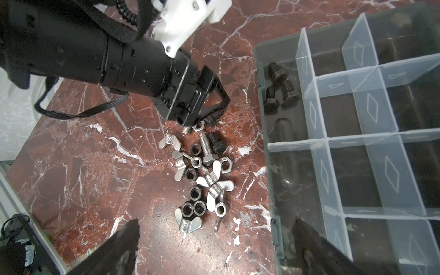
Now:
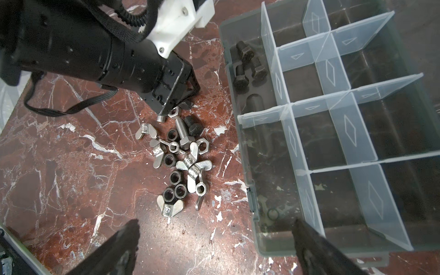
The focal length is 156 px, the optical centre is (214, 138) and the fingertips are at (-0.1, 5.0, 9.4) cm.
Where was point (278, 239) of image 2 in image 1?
out of view
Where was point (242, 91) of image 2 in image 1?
[270, 112]
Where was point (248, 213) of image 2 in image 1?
[267, 242]
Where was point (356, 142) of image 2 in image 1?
[399, 188]
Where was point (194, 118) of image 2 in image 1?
[218, 135]
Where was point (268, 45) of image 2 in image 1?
[303, 70]
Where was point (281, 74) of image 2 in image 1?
[319, 105]
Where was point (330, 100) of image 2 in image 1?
[370, 138]
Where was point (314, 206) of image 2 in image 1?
[346, 251]
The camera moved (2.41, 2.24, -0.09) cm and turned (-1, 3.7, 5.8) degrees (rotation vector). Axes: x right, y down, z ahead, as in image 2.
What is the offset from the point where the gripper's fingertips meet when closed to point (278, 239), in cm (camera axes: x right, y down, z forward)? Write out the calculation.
Same point in image 1: out of view, so can't triangulate
Estimated depth ~ 20.0 cm
Right of the camera ~ 8.3 cm
Down from the camera ~ 12.2 cm
From the fingertips = (right, down, depth) - fingertips = (8.3, 12.2, 20.0) - (-0.1, 5.0, 9.4) = (8.4, 7.2, 10.6) cm
Between the fingers? no
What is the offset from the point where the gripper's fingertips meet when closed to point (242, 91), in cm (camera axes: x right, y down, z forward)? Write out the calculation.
Same point in image 1: (270, 112)
Lens distortion: small, but non-square pixels can throw off triangulation
Estimated depth ~ 25.7 cm
Right of the camera ~ 4.6 cm
Down from the camera ~ -7.3 cm
From the fingertips = (right, down, depth) - fingertips = (4.6, -7.3, 25.7) - (-0.1, 5.0, 9.4) = (4.7, -12.3, 16.3) cm
Between the fingers? no
